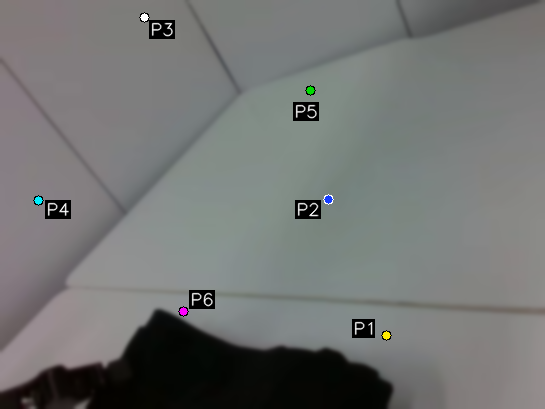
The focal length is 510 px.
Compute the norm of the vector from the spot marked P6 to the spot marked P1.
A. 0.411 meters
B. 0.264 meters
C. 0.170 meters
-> B
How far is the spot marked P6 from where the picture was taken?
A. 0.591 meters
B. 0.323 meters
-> A
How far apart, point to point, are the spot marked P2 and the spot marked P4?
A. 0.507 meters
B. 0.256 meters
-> A
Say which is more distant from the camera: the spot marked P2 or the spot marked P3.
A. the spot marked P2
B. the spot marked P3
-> B
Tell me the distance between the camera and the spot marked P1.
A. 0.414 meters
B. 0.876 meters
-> A
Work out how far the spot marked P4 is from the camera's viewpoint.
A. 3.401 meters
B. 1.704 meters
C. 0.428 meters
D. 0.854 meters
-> D
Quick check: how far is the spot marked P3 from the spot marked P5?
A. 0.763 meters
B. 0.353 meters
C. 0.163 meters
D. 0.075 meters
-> B
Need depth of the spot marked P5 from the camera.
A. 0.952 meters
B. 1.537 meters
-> A
